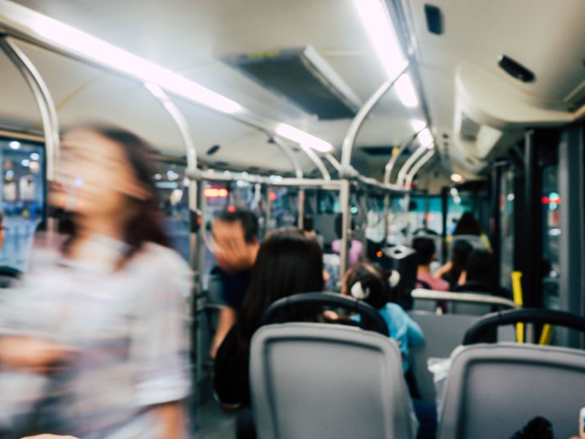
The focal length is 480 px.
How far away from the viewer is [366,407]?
5.11 ft

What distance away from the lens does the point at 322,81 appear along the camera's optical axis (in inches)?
180

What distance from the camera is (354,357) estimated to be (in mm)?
1528

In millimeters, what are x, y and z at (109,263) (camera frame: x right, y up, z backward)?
(-495, -120, -1297)

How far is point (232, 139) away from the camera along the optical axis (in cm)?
701

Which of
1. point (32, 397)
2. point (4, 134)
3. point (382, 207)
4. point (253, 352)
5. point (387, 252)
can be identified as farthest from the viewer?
point (382, 207)

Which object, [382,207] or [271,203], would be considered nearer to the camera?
[271,203]

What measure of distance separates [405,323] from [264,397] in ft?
3.42

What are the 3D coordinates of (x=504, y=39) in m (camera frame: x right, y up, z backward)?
(1.18, 1.00, -2.65)

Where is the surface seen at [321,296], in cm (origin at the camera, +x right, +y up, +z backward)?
(10, -27, -171)

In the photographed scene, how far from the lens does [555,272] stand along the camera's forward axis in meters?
4.50

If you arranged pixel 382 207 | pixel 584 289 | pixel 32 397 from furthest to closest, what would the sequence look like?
pixel 382 207, pixel 584 289, pixel 32 397

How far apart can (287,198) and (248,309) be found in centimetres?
574

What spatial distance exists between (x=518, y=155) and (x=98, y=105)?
4248 mm

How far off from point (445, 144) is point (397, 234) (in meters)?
1.79

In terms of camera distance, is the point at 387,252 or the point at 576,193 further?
the point at 387,252

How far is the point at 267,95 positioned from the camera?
5.73m

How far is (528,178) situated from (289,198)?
15.6 feet

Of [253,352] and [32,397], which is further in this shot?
[253,352]

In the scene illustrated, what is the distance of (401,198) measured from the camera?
32.3 ft

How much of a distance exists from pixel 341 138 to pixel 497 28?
6.22 metres

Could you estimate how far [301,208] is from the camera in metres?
5.25

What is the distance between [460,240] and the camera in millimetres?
5227
